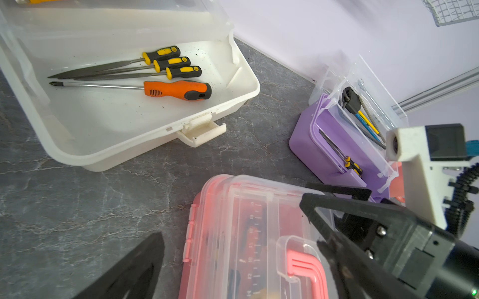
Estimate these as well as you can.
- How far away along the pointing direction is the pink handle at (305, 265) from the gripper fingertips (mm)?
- Estimated 35 millimetres.
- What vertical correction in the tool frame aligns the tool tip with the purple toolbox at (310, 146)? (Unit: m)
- Move 0.064 metres down.
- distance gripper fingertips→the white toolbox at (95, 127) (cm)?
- About 23.4 centimetres straight-line.
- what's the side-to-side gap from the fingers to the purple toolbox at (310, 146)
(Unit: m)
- Maybe 0.140 metres to the right.
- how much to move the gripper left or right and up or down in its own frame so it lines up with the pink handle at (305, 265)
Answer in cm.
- Shift 6.3 centimetres to the right and 8.2 centimetres down.
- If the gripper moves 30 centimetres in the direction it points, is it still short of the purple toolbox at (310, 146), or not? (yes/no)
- No.
